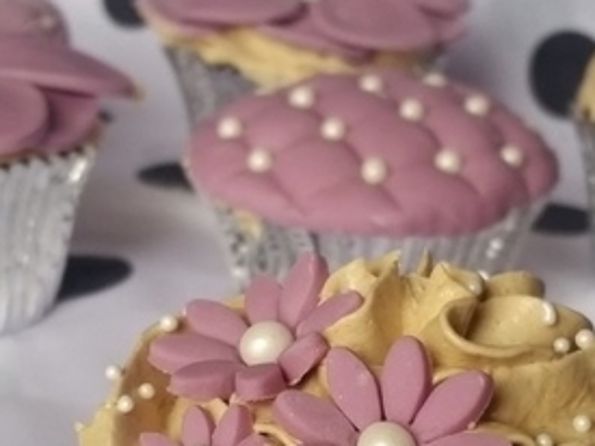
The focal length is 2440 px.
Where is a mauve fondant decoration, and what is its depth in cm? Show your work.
Position in the image: (371, 156)
Opposite edges: (189, 148), (557, 165)
Span in pixels = √((557 - 189)² + (165 - 148)²) = 368 px
Real span ≈ 6.6 cm
Depth = focal length × real span / span in pixels = 2440 × 6.6 / 368 = 43.8 cm
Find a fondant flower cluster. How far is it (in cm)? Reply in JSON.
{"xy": [329, 431], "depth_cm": 29.7}
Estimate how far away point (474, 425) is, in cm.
30.0
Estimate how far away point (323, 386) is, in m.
0.307
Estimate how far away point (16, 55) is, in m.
0.447
